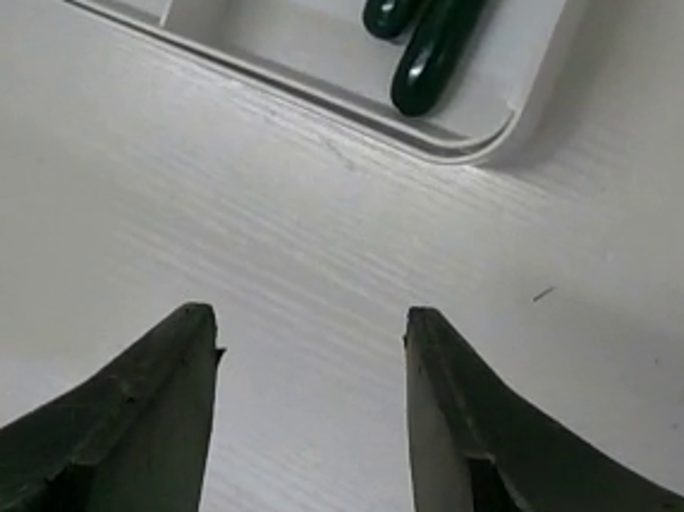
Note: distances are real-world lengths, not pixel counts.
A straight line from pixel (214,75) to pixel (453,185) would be 3 inches long.
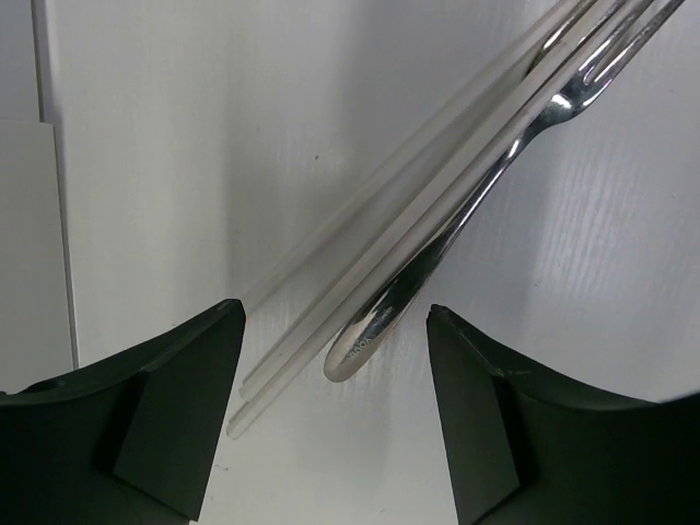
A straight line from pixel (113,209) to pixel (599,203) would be 8 inches long.
